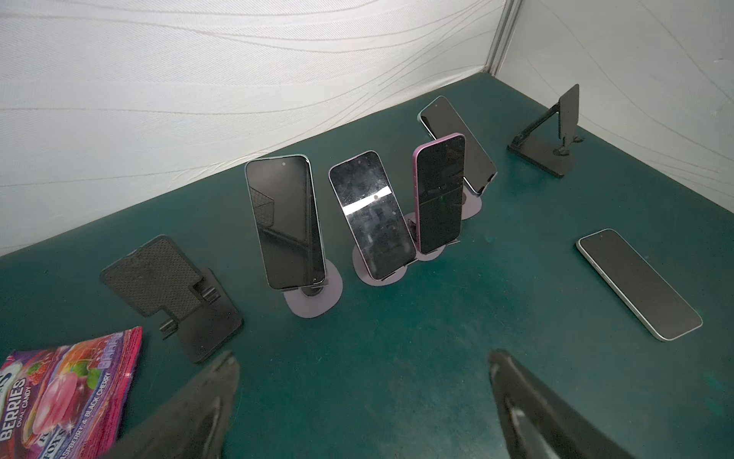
How far ahead along the tool axis is the candy bag at pixel 67,381 from the TCP?
[A] 7.6cm
[B] 12.5cm
[B]
need to line up on the candy bag at pixel 67,381, how much each way
[A] 32.9cm to the right / 19.4cm up
[B] 32.9cm to the left / 19.4cm up
[C] 32.9cm to the right / 19.4cm down
[D] 32.9cm to the left / 19.4cm down
[D]
Advance the TCP 10cm along its approach direction: would it remain short of the empty black stand at pixel 171,285?
[A] Yes
[B] No
[A]
Looking at the gripper, is the empty black stand at pixel 171,285 off to its left or its right?
[A] left
[B] right
[A]
